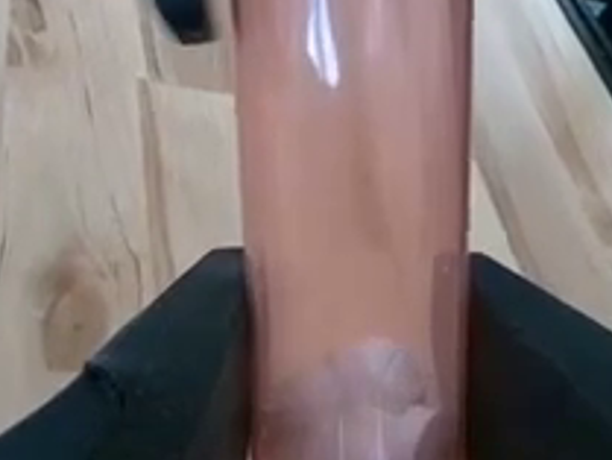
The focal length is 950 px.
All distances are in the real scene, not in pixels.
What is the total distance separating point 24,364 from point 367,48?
18.1cm

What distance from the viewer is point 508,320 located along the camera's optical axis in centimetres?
8.8

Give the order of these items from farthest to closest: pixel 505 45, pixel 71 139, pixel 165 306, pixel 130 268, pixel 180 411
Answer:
1. pixel 505 45
2. pixel 71 139
3. pixel 130 268
4. pixel 165 306
5. pixel 180 411

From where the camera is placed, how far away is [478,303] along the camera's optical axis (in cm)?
9.4

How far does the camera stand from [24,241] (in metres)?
0.263

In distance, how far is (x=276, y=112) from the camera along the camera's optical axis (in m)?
0.087

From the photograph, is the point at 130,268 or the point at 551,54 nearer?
the point at 130,268

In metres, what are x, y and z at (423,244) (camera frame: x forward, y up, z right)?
(0.089, -0.001, 0.011)

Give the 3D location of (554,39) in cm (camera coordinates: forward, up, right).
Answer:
(45.1, 9.1, 11.9)

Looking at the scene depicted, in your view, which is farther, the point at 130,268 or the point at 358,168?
the point at 130,268

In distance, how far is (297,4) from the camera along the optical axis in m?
0.083

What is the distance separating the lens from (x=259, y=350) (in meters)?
0.096

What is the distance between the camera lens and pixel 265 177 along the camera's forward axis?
9.1cm

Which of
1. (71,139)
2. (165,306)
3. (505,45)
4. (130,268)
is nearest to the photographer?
(165,306)

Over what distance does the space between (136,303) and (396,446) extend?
18.1 centimetres

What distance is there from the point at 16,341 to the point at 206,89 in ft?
0.407

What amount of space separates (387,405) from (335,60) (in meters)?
0.033

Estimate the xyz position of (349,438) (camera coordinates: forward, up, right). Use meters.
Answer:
(0.092, -0.019, 0.004)

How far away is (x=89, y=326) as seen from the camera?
0.833 feet

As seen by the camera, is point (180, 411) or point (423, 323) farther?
point (423, 323)

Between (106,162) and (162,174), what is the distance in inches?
0.70

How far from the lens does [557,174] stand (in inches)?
14.97
